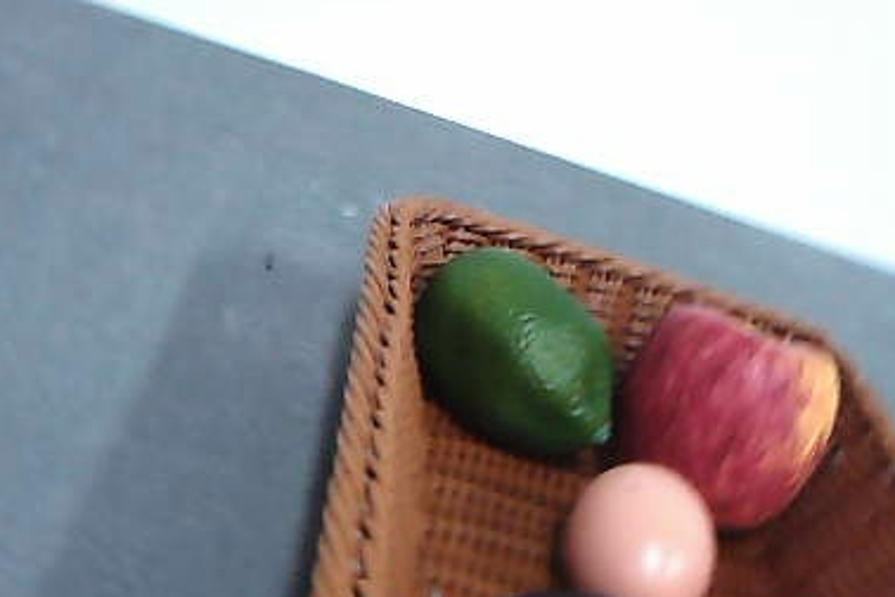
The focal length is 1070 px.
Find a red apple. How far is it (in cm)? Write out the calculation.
Pixel: (730, 411)
Endpoints: (635, 362), (816, 465)
Span in the image = sqrt((816 - 635)^2 + (465 - 362)^2) = 208 px
Real span ≈ 6.8 cm
Depth = focal length * real span / span in the image = 1070 * 6.8 / 208 = 35.0 cm
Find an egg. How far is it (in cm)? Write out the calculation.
Pixel: (640, 543)
Endpoints: (573, 505), (714, 572)
Span in the image = sqrt((714 - 573)^2 + (572 - 505)^2) = 156 px
Real span ≈ 4.4 cm
Depth = focal length * real span / span in the image = 1070 * 4.4 / 156 = 30.2 cm
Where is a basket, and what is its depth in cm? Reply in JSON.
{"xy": [363, 470], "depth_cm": 25.2}
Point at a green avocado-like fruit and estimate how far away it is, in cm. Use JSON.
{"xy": [514, 354], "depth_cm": 35.6}
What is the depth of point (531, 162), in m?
0.712
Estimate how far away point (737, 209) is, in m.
0.758
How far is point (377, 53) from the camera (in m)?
0.695
